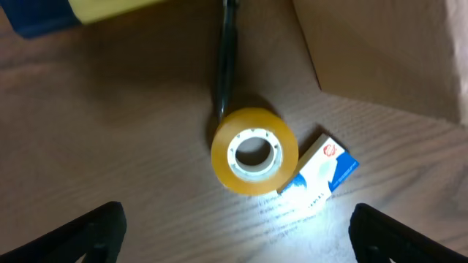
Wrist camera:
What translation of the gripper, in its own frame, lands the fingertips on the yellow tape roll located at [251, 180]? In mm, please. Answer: 11 mm to the right; 23 mm down; 52 mm forward.
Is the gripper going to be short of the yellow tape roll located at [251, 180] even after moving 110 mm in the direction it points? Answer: No.
